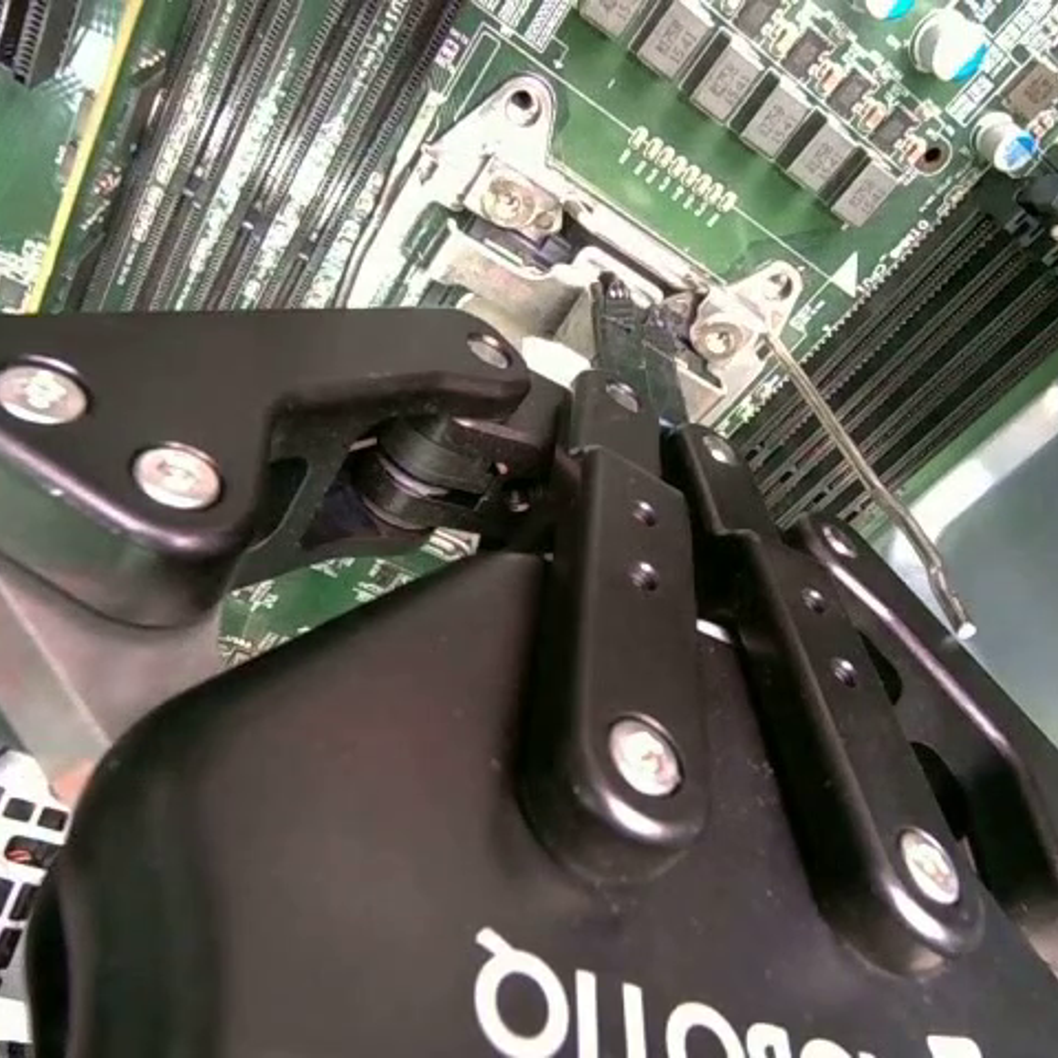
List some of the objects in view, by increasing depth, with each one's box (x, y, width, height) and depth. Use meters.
- cylindrical capacitor: [910, 9, 77, 73]; 0.129 m
- black memory slot: [117, 0, 152, 311]; 0.129 m
- black memory slot: [194, 0, 194, 309]; 0.131 m
- black memory slot: [176, 2, 181, 307]; 0.136 m
- black memory slot: [260, 0, 198, 306]; 0.139 m
- cylindrical capacitor: [972, 112, 66, 64]; 0.139 m
- black memory slot: [79, 4, 146, 307]; 0.141 m
- black memory slot: [137, 0, 165, 309]; 0.154 m

